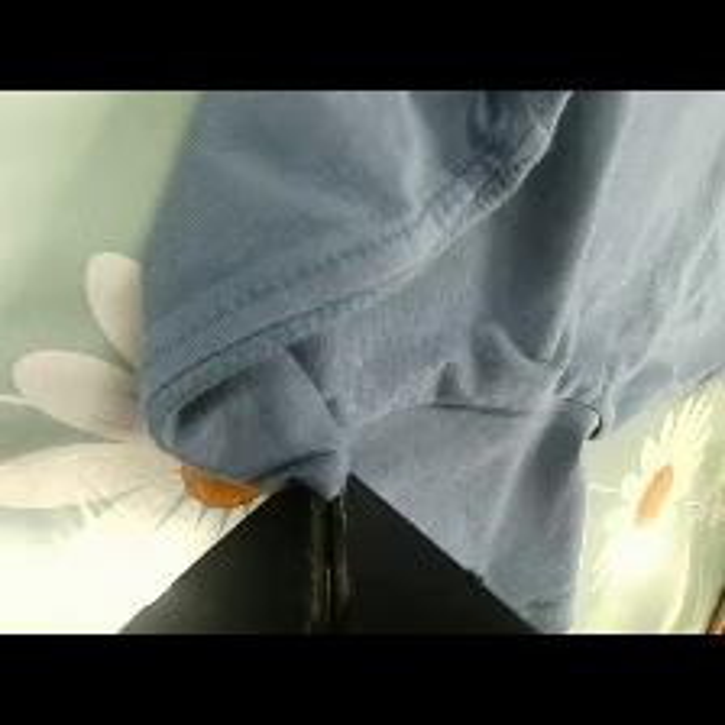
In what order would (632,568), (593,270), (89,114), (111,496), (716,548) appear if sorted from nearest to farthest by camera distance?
(89,114) → (111,496) → (593,270) → (632,568) → (716,548)

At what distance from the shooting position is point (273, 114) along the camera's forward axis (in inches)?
5.53

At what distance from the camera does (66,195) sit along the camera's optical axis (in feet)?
0.42

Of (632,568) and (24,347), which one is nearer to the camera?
(24,347)

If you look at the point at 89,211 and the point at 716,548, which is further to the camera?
the point at 716,548

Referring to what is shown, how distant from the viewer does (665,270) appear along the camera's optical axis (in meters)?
0.29

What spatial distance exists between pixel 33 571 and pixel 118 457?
2.7 centimetres

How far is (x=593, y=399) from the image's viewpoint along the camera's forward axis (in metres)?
0.28

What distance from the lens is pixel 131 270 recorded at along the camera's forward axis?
142 millimetres

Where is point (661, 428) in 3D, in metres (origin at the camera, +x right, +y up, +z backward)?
(0.159, -0.026, -0.381)

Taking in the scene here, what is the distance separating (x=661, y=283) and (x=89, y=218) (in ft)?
0.75

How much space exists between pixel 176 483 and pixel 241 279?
52 mm

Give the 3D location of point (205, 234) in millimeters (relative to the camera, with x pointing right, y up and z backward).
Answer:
(-24, 26, -142)

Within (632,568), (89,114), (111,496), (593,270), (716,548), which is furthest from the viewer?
(716,548)

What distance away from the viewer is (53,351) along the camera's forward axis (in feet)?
0.45

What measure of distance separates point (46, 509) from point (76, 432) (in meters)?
0.02

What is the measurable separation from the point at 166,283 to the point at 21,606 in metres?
0.07

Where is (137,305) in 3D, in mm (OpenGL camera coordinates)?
(-38, 13, -146)

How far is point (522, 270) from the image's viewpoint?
0.22 m

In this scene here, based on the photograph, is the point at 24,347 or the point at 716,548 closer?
the point at 24,347

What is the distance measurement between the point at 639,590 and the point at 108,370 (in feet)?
1.35

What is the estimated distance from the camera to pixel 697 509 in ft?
1.60

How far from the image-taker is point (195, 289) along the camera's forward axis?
0.14 m
